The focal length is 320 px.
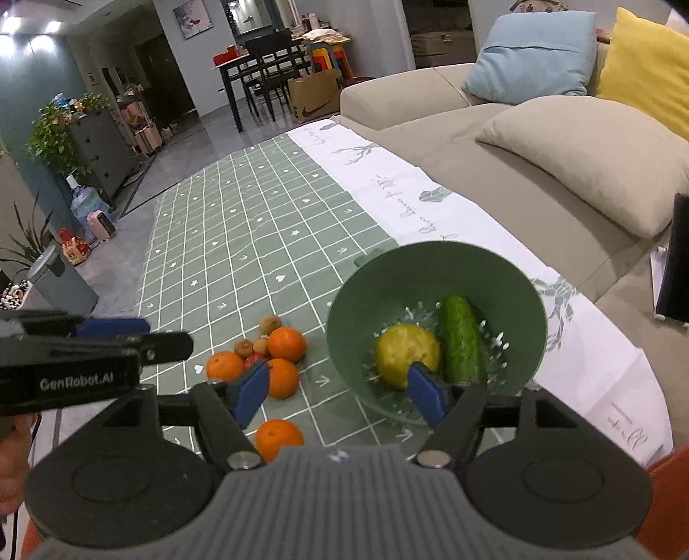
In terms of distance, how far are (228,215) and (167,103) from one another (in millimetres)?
5435

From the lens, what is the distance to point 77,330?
152 millimetres

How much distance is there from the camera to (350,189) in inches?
23.66

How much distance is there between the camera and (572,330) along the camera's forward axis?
0.967 ft

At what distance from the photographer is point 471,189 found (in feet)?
1.691

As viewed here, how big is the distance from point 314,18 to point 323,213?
3.196 metres

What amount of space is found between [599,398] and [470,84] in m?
1.013

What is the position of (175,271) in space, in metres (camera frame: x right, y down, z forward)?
(-0.318, -0.036, 0.563)

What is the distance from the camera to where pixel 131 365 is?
0.121m

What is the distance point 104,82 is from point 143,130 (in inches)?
52.46

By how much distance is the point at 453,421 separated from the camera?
0.235 feet

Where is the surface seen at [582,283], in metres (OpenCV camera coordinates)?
(0.332, -0.009, 0.352)

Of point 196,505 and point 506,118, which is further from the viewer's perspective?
point 506,118

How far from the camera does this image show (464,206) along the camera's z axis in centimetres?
48.4

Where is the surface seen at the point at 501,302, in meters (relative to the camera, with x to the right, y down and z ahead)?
(0.164, 0.013, 0.300)

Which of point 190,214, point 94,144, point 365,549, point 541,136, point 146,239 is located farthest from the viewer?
point 94,144

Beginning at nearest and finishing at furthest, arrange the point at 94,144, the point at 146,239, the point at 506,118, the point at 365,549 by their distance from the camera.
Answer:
the point at 365,549 < the point at 506,118 < the point at 146,239 < the point at 94,144

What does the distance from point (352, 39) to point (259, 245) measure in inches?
107.07

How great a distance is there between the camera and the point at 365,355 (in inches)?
13.17

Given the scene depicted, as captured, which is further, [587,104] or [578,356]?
[587,104]

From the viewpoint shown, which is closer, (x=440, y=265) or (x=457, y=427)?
(x=457, y=427)

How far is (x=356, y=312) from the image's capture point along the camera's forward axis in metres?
0.327

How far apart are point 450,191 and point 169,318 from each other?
1.717 ft
